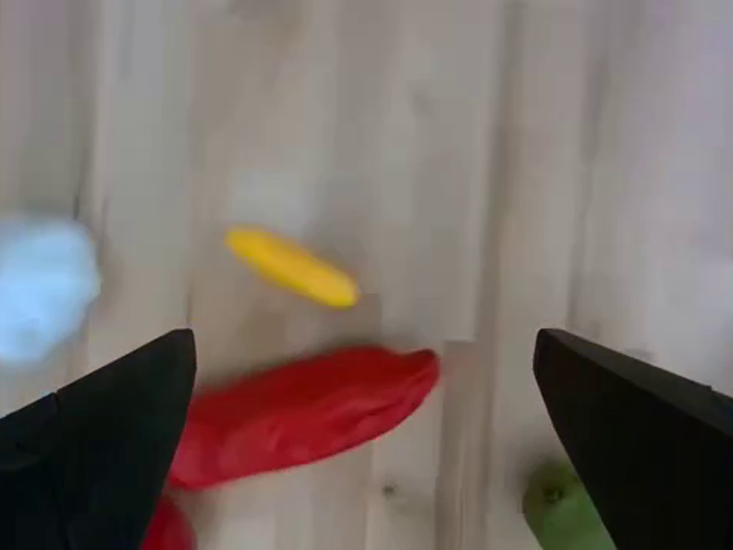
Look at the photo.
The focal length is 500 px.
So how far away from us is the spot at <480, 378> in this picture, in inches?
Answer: 9.2 inches.
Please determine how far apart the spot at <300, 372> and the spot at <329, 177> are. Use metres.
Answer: 0.086 metres.
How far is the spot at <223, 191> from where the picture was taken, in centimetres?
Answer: 21.6 centimetres.
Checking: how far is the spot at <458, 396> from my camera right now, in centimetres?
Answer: 23.5 centimetres.
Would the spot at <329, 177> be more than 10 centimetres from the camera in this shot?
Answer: Yes.
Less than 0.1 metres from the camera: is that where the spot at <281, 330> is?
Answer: No.
